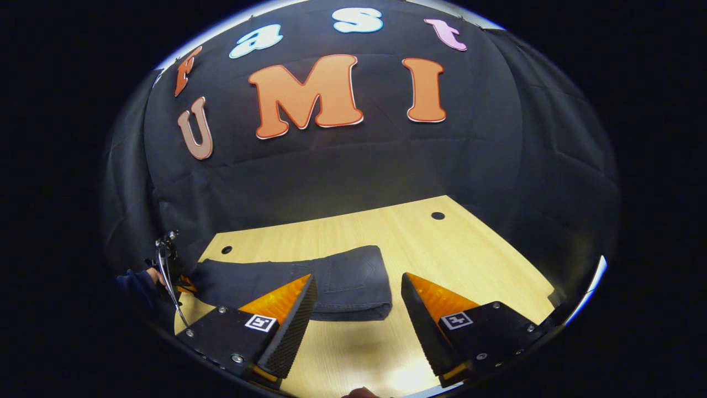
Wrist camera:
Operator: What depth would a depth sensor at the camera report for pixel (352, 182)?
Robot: 0.643 m
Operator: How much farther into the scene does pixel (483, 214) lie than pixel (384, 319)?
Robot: 0.460 m
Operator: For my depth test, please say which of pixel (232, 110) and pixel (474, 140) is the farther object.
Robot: pixel (474, 140)
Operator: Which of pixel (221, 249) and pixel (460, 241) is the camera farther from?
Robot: pixel (221, 249)
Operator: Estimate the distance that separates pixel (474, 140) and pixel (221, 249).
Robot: 1.190 m
